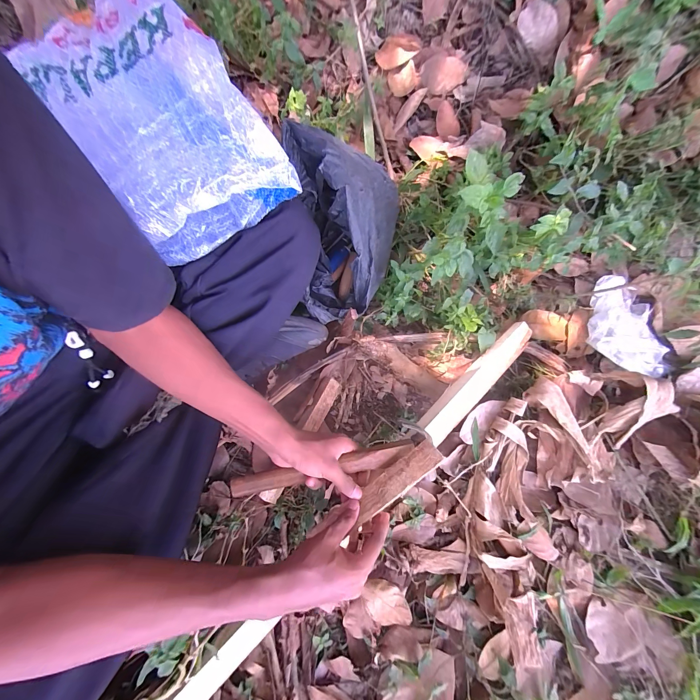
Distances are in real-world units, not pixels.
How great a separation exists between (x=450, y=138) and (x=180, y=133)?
537 mm

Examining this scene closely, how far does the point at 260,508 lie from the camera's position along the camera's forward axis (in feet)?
1.51

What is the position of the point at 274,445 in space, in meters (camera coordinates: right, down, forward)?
(-0.094, 0.119, 0.368)

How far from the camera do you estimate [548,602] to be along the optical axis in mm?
431

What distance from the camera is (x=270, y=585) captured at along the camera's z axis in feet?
0.95

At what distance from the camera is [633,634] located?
41.6 cm

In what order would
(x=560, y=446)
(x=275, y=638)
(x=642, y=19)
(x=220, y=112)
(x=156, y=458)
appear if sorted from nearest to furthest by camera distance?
(x=220, y=112), (x=156, y=458), (x=275, y=638), (x=560, y=446), (x=642, y=19)

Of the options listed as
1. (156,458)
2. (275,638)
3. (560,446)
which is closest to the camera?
(156,458)

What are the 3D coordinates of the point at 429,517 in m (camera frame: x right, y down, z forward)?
(0.126, 0.265, 0.466)

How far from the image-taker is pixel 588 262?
0.59 meters

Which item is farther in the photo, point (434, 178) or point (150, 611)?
point (434, 178)

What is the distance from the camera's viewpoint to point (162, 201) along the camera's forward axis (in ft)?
0.89

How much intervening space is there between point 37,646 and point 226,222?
39.4 cm

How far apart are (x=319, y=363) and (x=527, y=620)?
1.527ft

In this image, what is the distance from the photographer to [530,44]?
61.2 centimetres

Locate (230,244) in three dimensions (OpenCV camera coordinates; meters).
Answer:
(-0.134, -0.119, 0.329)

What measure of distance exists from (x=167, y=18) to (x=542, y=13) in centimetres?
74.6

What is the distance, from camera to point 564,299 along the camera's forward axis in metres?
0.54

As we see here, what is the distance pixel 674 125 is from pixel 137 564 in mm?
1104

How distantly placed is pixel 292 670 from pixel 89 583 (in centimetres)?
30.1

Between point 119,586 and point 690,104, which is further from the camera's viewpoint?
point 690,104

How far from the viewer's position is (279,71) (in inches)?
22.67

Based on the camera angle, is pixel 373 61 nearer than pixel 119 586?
No
